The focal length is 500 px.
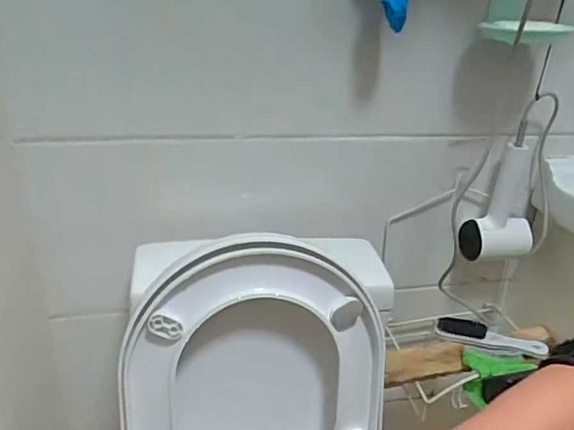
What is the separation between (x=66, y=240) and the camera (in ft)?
2.474

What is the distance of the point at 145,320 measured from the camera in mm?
570

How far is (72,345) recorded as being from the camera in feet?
2.784

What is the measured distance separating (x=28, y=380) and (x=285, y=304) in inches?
20.71

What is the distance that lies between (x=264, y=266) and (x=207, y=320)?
0.091m

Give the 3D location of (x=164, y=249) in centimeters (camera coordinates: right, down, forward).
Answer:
(-17.9, 5.0, 73.7)

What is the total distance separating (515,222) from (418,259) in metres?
0.178

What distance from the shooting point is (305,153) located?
30.46 inches

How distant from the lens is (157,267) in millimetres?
735

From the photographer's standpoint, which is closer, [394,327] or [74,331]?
[74,331]

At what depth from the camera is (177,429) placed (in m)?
0.618

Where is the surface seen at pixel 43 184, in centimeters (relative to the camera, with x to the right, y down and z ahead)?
(-33.8, -4.2, 69.8)

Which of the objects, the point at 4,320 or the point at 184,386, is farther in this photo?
the point at 4,320

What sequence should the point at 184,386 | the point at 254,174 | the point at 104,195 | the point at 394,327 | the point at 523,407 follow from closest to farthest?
the point at 523,407 → the point at 184,386 → the point at 104,195 → the point at 254,174 → the point at 394,327

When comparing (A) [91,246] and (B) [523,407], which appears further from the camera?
(A) [91,246]

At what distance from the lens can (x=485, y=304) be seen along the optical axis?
101.9 cm

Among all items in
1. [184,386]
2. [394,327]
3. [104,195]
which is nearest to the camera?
[184,386]

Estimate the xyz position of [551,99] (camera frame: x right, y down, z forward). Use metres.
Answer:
(0.414, -0.181, 0.784)

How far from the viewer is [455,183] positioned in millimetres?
860

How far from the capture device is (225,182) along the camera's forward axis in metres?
0.775

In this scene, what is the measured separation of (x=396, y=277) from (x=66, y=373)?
61.4 cm

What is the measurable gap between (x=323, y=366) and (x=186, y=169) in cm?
33.4

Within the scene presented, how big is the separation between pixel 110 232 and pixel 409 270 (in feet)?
1.757
